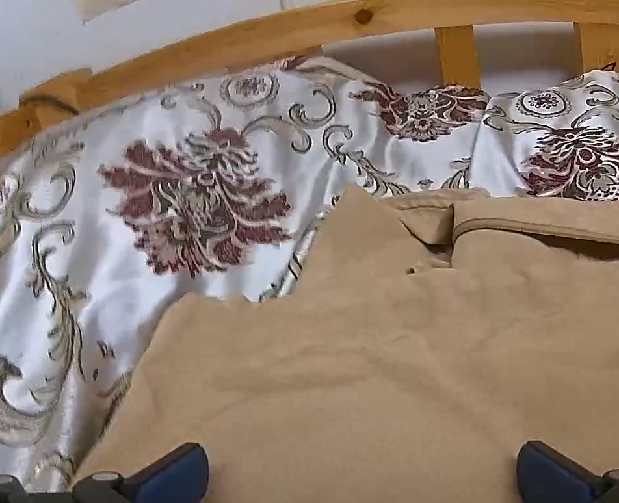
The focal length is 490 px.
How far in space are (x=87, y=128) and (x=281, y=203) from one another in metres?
0.216

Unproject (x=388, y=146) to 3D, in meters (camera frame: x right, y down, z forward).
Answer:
(0.076, -0.106, 0.474)

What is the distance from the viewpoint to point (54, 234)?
31.3cm

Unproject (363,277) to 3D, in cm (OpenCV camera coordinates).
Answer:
(3.0, 1.5, 27.4)

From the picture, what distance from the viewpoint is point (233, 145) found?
1.457ft

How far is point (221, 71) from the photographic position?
0.571 metres

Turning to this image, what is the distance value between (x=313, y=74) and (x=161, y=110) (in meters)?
0.186

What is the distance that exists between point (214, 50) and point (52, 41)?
288 mm

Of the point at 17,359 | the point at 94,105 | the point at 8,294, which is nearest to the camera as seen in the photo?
the point at 17,359

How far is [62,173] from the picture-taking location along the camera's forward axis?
1.207 feet

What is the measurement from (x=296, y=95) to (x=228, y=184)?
0.529 feet

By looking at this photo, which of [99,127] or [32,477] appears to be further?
[99,127]

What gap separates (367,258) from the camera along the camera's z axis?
29.2 centimetres

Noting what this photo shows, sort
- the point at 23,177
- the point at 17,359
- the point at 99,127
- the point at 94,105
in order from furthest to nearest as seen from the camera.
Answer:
1. the point at 94,105
2. the point at 99,127
3. the point at 23,177
4. the point at 17,359

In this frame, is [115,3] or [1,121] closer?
[1,121]

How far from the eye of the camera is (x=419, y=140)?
0.474 m

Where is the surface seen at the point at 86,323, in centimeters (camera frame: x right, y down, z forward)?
(-12.4, 3.5, 24.5)

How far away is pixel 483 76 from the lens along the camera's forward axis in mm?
581

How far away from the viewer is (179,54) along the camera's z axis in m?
0.579

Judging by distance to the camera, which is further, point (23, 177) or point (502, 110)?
point (502, 110)

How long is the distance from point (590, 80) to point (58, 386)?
24.43 inches

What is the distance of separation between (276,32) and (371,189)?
0.281 meters

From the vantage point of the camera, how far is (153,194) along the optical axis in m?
0.359
